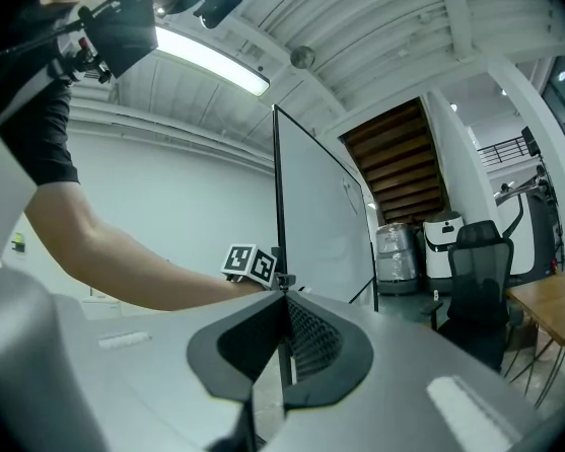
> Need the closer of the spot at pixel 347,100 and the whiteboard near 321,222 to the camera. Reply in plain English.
The whiteboard near 321,222, I think.
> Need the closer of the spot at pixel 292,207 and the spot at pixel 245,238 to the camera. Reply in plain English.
The spot at pixel 292,207, I think.
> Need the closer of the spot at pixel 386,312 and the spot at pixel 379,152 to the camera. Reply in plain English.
The spot at pixel 386,312, I think.
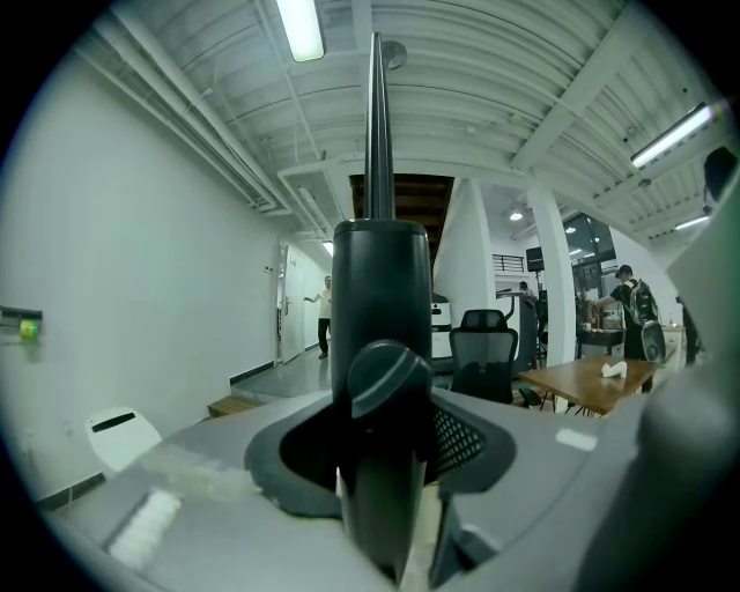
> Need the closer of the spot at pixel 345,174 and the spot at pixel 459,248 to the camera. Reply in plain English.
The spot at pixel 345,174, I think.
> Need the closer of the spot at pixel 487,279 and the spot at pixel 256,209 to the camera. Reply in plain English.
The spot at pixel 487,279, I think.
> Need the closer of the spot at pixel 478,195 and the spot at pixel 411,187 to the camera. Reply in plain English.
The spot at pixel 478,195, I think.
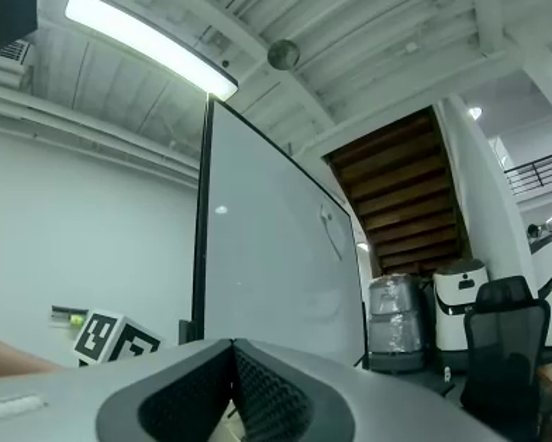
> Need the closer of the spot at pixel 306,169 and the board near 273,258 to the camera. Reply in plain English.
The board near 273,258, I think.
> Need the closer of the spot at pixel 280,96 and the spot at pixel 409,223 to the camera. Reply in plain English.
The spot at pixel 280,96, I think.
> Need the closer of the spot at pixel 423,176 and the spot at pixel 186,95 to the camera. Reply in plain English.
The spot at pixel 186,95, I think.
